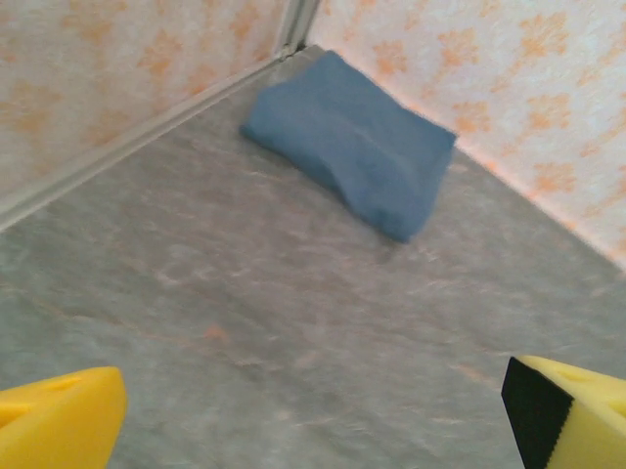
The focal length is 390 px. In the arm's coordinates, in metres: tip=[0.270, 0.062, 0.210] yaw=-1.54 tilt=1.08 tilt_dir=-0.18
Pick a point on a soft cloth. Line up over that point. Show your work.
Soft cloth: pixel (373, 151)
Going straight down, the gripper lands at: (203, 450)
Offset right in the image ≈ 0.128 m
Offset up in the image ≈ 0.276 m
Image right, in the arm's axes = (cos(yaw), sin(yaw)) = (cos(-1.54), sin(-1.54)) = (0.031, -1.000)
Image up, in the arm's axes = (-sin(yaw), cos(yaw)) = (1.000, 0.031)
Move = offset right · image right + offset up · image up = 0.128 · (0.031, -1.000) + 0.276 · (1.000, 0.031) = (0.280, -0.119) m
Target = tip + move = (0.270, 0.062) + (0.280, -0.119) = (0.550, -0.057) m
Distance to move = √(0.280² + (-0.119)²) = 0.304 m
Lined up already (within 0.02 m)? 0.304 ≥ 0.02, so no
